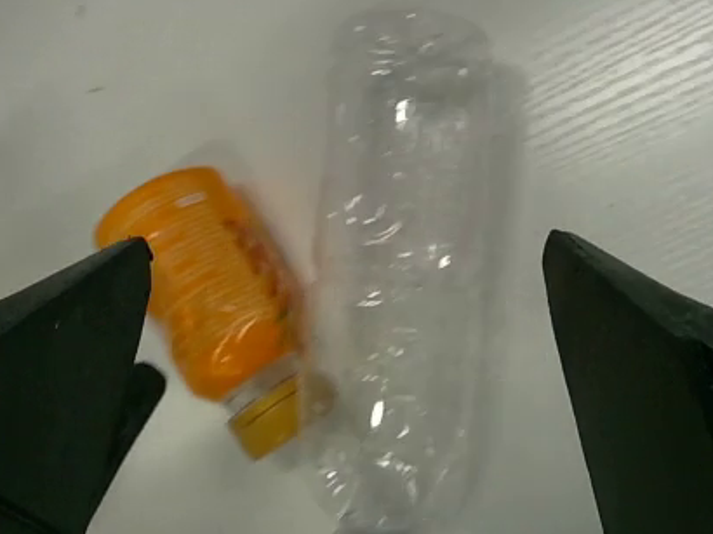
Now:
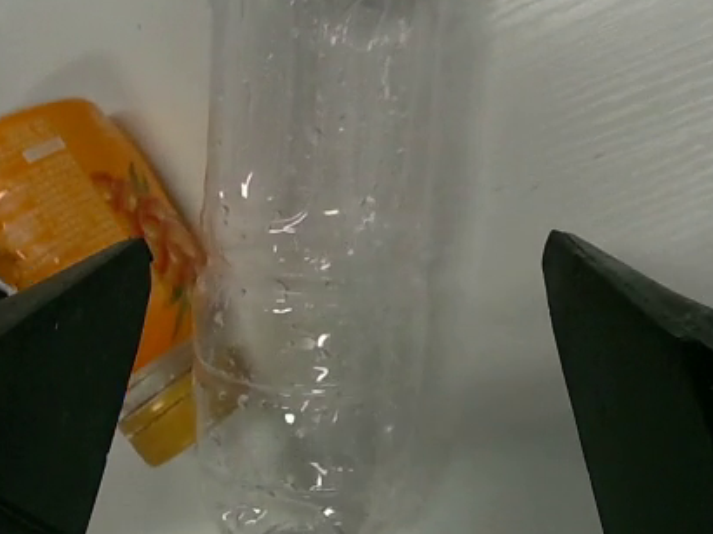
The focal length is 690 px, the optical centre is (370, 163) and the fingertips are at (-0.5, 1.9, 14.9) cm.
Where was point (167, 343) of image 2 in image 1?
[274, 353]
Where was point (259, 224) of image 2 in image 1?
[353, 254]
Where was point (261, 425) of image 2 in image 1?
[349, 411]
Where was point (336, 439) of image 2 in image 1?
[407, 419]
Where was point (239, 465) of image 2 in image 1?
[332, 445]
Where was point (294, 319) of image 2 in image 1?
[378, 323]
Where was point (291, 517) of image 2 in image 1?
[370, 484]
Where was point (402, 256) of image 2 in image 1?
[461, 281]
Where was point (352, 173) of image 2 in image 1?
[424, 217]
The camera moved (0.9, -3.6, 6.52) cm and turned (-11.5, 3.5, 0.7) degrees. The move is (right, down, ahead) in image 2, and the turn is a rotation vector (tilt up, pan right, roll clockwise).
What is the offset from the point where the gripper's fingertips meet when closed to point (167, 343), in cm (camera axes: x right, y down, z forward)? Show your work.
Match in image 1: (274, 353)
Lens distortion: small
Corrected for the turn = (274, 353) rotated by (11.5, -3.5, -0.7) degrees = (236, 212)
Disparity in y = 212 - 343 = -131 px
Pixels from centre = 212 - 163 = 49 px
Depth = (focal length * move down - pixels from centre * move ahead) / disparity = (690 * (-3.6) - 49 * 6.52) / (-131) = (-2484 - 319.48) / (-131) = -2803.48 / (-131) = 21.4 cm
Right of the camera = (x - centre x) * depth / focal length = (167 - 370) * 21.4 / 690 = -6.3 cm
Down from the camera = (y - centre y) * depth / focal length = (343 - 163) * 21.4 / 690 = 5.6 cm
From the fingertips = (right, down, depth) - fingertips = (-6.3, 5.6, 21.4) - (-0.5, 1.9, 14.9) = (-5.8, 3.7, 6.5) cm
If I closed now, would that point be between the fingertips? no
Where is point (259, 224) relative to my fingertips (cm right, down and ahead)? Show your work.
Match in image 1: (353, 254)
Lens distortion: small
Corrected for the turn = (353, 254) rotated by (11.5, -3.5, -0.7) degrees = (311, 115)
Disparity in y = 115 - 224 = -109 px
Pixels from centre = 115 - 163 = -48 px
Depth = (focal length * move down - pixels from centre * move ahead) / disparity = (690 * (-3.6) - (-48) * 6.52) / (-109) = (-2484 - (-312.96)) / (-109) = -2171.04 / (-109) = 19.9 cm
Right of the camera = (x - centre x) * depth / focal length = (259 - 370) * 19.9 / 690 = -3.2 cm
Down from the camera = (y - centre y) * depth / focal length = (224 - 163) * 19.9 / 690 = 1.8 cm
From the fingertips = (right, down, depth) - fingertips = (-3.2, 1.8, 19.9) - (-0.5, 1.9, 14.9) = (-2.7, -0.1, 5.0) cm
If I closed now, would that point be between the fingertips? no
